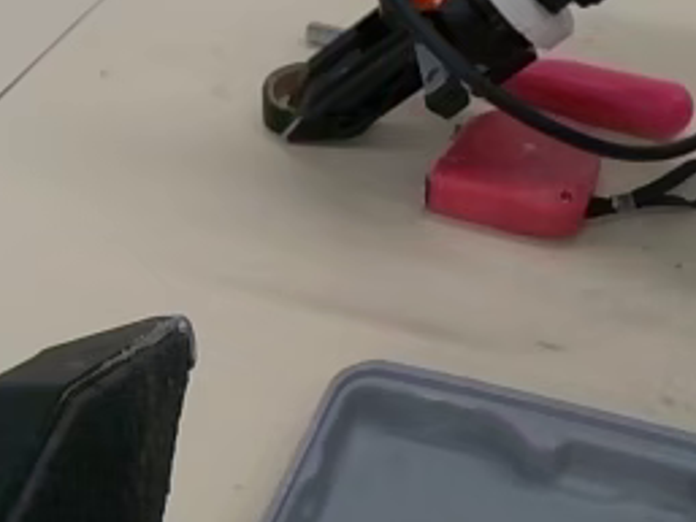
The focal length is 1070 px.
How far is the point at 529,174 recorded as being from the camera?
15.15 inches

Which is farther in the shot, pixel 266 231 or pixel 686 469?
pixel 266 231

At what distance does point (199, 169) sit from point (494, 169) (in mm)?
114

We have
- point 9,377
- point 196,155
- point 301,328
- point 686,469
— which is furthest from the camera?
point 196,155

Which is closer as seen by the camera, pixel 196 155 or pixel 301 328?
pixel 301 328

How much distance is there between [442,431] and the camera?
0.31m

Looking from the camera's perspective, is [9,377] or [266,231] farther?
[266,231]

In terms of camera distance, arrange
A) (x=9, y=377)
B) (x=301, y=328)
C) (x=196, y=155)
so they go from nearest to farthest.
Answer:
(x=9, y=377), (x=301, y=328), (x=196, y=155)

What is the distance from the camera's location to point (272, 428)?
322mm

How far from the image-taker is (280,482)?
0.941 feet

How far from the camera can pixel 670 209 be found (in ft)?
1.28

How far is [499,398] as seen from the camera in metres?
0.30

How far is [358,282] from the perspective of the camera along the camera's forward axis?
369mm

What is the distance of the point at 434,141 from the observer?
0.43 metres

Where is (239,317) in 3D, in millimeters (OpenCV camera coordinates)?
(-35, 19, 359)

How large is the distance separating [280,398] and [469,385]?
6.0 cm

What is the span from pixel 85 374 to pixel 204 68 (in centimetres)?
40.3

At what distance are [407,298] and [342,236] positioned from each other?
0.04 meters

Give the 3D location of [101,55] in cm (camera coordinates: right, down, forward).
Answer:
(-10.7, -9.1, 48.4)

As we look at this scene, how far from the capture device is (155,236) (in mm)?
392

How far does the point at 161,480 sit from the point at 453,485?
0.21 metres

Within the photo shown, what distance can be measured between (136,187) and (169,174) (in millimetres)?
14

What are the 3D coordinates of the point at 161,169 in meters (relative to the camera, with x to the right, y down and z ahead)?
(-0.071, -0.035, 0.420)
